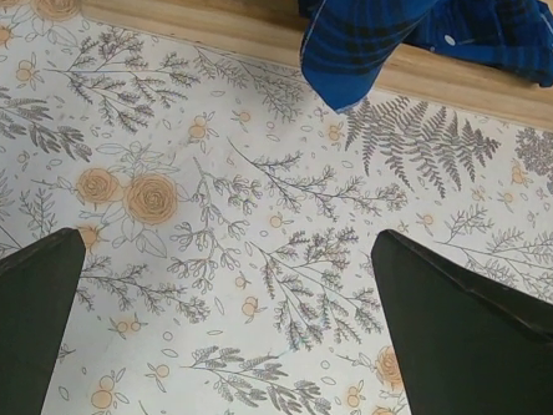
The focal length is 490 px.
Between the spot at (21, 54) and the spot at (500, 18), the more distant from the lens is the spot at (500, 18).
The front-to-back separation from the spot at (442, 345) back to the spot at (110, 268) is 23 cm.
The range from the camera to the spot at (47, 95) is 35 cm.
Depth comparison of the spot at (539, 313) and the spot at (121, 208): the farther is the spot at (121, 208).
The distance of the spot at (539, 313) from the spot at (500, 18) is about 43 cm.
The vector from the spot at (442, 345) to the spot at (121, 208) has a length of 28 cm.
